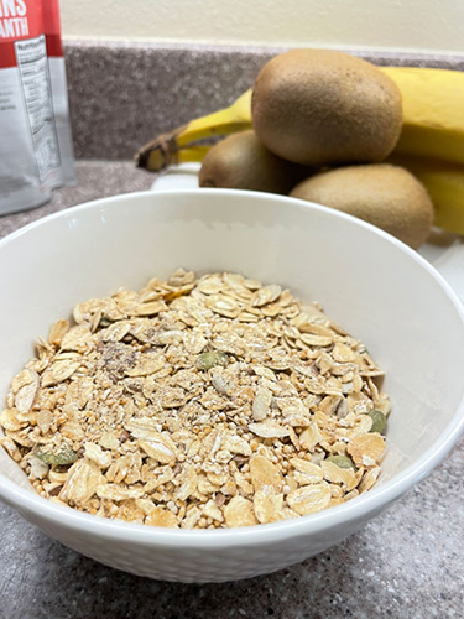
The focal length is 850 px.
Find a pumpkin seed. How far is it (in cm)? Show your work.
Pixel: (58, 457)
Edges: (37, 457), (77, 456)
Apparent size = sqrt((77 - 37)**2 + (457 - 456)**2) = 40 px
Physical size ~ 1.2 cm
Distance = focal length * physical size / apparent size = 850 * 1.2 / 40 = 25.5 cm
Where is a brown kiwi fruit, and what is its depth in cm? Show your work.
Pixel: (326, 108)
Edges: (253, 95), (401, 121)
Apparent size = sqrt((401 - 253)**2 + (121 - 95)**2) = 150 px
Physical size ~ 6.0 cm
Distance = focal length * physical size / apparent size = 850 * 6.0 / 150 = 34.0 cm
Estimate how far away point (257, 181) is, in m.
0.36
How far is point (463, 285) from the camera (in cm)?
34.2
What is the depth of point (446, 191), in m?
0.36
